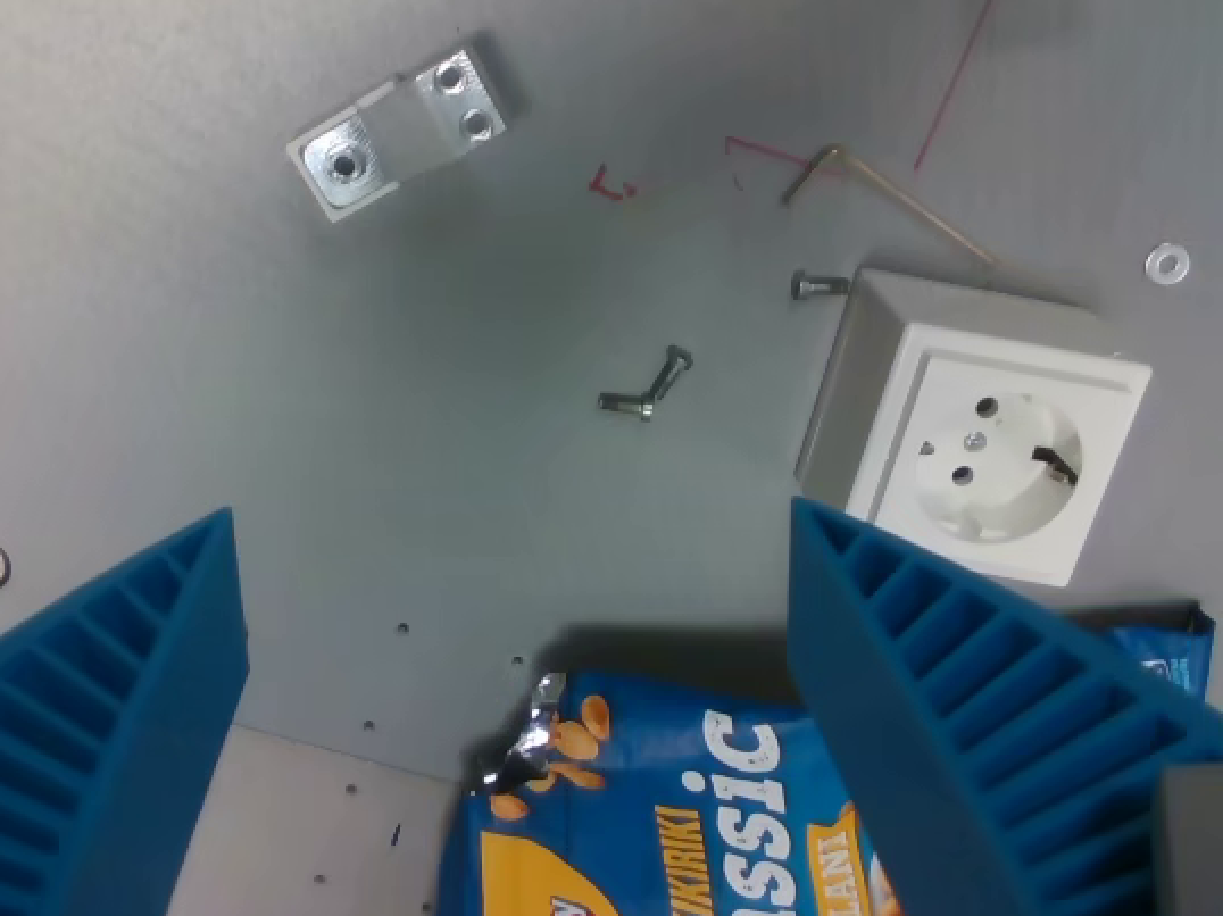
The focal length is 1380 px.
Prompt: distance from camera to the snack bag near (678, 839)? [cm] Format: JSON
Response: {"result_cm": 40.2}

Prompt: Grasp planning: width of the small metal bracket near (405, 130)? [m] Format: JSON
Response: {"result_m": 0.024}

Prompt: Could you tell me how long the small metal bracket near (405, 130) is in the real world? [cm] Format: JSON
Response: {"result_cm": 5.3}

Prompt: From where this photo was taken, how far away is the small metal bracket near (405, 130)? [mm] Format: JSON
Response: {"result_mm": 337}

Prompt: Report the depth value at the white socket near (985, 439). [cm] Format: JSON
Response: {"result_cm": 35.1}

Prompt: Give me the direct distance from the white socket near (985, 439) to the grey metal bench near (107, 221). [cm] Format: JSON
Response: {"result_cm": 23.2}

